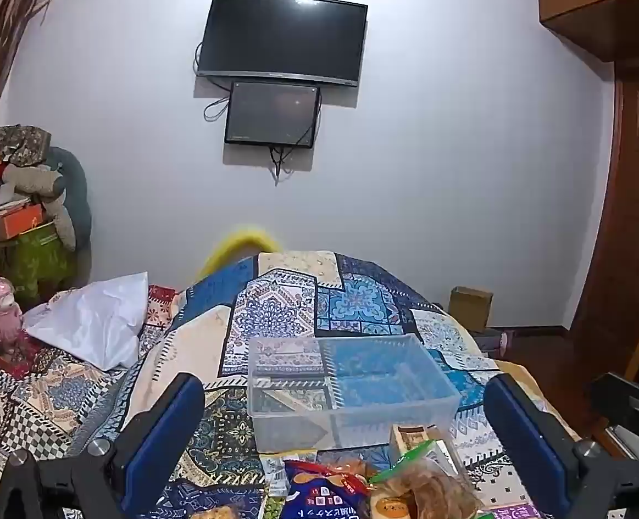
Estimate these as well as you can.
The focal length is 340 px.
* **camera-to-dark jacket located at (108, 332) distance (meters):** not in view
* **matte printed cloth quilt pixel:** (289, 303)
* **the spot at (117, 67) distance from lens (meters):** 1.27
